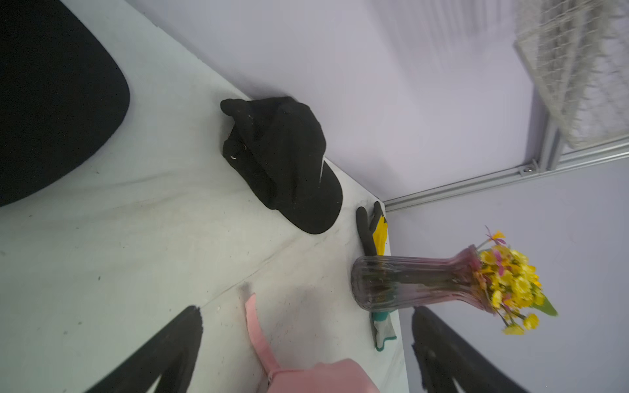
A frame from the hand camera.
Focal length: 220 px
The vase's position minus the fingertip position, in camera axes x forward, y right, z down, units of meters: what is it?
[0.309, 0.154, 0.102]

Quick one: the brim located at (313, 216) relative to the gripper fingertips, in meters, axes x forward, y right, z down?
[0.273, 0.005, -0.016]

